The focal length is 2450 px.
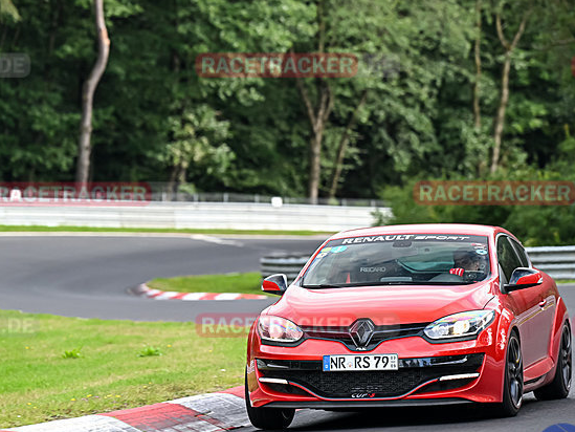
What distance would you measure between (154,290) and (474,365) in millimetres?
38820

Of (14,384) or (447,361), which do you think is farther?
(14,384)

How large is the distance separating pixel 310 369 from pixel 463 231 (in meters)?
3.61

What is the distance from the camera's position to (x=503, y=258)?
67.1 ft

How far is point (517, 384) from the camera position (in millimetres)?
18396

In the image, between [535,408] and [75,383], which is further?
[75,383]

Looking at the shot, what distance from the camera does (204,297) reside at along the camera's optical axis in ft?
169

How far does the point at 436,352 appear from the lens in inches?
679

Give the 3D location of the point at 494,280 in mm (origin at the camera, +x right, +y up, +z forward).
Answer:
(1626, -505, 19163)

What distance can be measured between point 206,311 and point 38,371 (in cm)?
1629

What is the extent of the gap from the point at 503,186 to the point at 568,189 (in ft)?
12.0

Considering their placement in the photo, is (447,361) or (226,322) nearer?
(447,361)

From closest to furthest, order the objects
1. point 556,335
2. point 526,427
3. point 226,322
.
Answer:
1. point 526,427
2. point 556,335
3. point 226,322

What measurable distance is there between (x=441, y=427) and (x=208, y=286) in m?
41.7

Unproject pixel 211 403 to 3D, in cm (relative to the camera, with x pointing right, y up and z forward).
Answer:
(-63, -154, 2020)

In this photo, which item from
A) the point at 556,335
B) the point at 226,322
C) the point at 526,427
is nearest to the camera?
the point at 526,427

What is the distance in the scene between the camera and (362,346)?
57.0ft

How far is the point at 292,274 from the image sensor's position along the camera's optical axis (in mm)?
54498

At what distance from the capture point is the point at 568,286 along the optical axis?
45317 mm

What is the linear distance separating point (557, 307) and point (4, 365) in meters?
8.50

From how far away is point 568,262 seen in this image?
50.5 metres

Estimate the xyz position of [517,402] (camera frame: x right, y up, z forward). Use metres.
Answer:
(1.73, -1.40, 18.40)

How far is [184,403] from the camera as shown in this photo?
65.5ft
